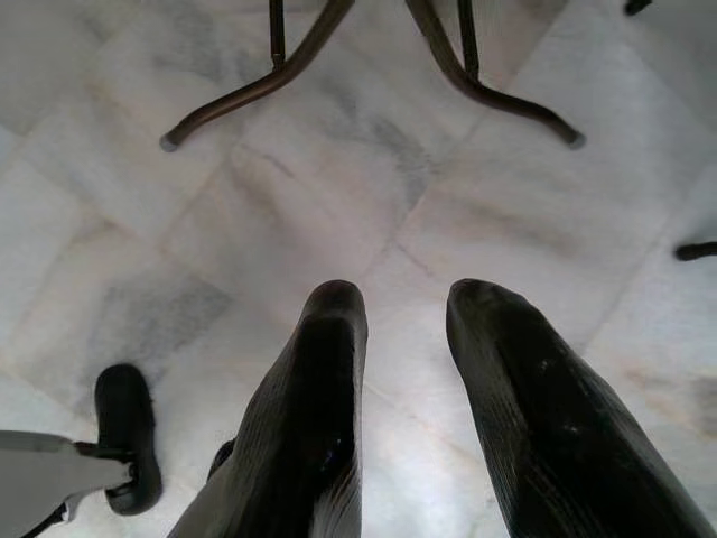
Question: Check whether the distance from the camera to the pale marble floor at x=336, y=202 is below 100 centimetres. Answer yes or no.
Answer: Yes.

Question: Please give distance of the pale marble floor at x=336, y=202 from the spot at x=515, y=85. Give it in centimeters. Number only.
Answer: 35.7

Question: Report the depth value at the spot at x=674, y=433. Give it in centimeters. Number only.
Answer: 65.1

Question: The spot at x=410, y=204 is it farther from camera than the spot at x=629, y=82? Answer yes or no.
Answer: No.

